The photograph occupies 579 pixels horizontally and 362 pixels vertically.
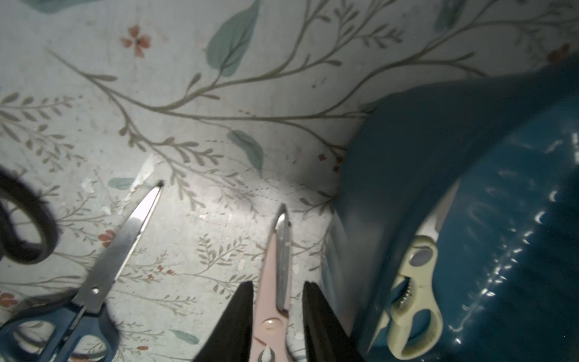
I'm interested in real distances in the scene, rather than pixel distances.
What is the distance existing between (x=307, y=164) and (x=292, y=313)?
0.381 feet

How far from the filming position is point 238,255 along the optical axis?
13.3 centimetres

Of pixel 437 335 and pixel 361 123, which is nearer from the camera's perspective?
pixel 361 123

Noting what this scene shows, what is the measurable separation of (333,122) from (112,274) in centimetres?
15.7

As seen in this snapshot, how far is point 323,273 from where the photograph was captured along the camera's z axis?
142 mm

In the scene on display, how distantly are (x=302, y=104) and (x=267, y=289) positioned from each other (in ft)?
0.39

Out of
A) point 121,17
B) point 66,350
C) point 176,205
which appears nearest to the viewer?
point 121,17

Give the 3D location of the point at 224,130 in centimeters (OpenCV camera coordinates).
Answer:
(-2.8, -2.2, 10.1)

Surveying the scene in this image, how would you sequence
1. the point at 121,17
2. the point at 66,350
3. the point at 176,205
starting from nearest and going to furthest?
the point at 121,17
the point at 176,205
the point at 66,350

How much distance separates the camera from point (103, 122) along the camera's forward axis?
9.5 cm

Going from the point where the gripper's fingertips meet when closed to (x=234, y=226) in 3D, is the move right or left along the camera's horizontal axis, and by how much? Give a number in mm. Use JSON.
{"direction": "left", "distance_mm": 29}

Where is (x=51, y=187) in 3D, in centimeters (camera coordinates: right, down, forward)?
(-11.9, 0.5, 10.5)

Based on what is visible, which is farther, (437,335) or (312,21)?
(437,335)

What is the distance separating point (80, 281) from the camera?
0.13 meters

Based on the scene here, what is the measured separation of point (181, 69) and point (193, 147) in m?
0.03

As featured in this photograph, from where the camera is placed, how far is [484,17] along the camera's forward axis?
0.298 feet

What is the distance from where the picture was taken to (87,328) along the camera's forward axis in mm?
135

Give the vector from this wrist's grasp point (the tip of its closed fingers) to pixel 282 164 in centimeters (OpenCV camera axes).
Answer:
(0.0, -5.7, 1.5)

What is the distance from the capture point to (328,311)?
0.07m

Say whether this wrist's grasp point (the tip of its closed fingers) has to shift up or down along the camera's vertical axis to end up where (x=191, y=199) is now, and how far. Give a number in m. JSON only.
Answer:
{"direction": "up", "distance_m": 0.039}

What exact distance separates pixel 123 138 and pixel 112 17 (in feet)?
0.15

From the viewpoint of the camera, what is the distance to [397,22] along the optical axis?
89mm

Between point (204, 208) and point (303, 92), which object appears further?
point (204, 208)

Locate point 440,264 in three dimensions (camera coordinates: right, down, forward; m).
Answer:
(0.112, 0.057, 0.142)

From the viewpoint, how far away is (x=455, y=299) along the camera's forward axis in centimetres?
15.8

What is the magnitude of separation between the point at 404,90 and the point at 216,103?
0.09 meters

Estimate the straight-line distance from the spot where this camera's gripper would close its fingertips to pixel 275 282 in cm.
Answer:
5.2
